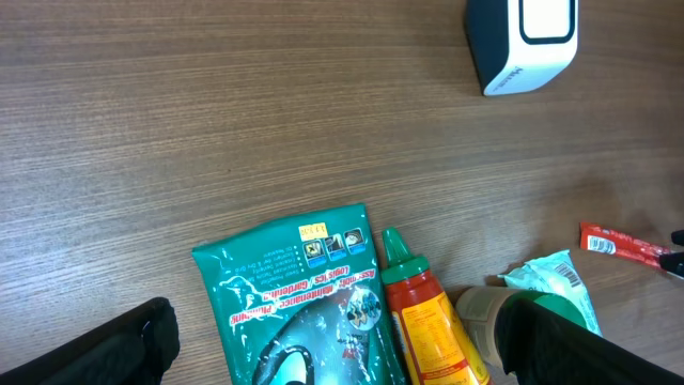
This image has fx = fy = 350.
200 mm forward along the gripper axis — would that still leave it short of the bottle seen at <445, 363>? (yes/no) Answer: no
Should the TCP slide left or right to align with the bottle seen at <445, 363>? Answer: Right, I think.
